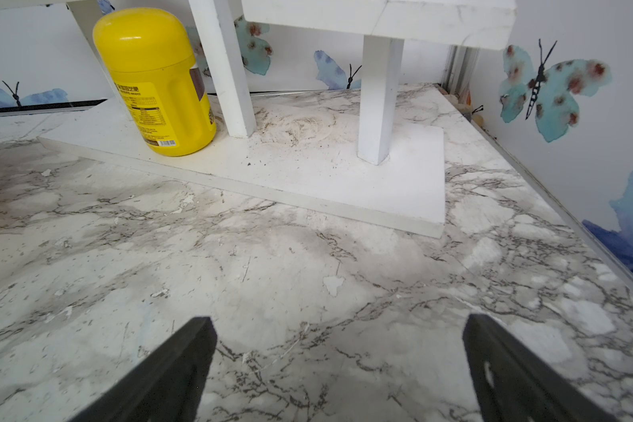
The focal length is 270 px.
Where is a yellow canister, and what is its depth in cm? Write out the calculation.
Position in the image: (139, 36)
Edge pixels: (122, 97), (195, 61)
Apparent size = √((195 - 122)² + (97 - 61)²) = 81 px
True size ≈ 7.0 cm
Distance = focal length × true size / apparent size = 270 × 7.0 / 81 = 23.3 cm
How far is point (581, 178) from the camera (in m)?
0.291
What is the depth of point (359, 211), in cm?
23.7
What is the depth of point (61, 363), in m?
0.163
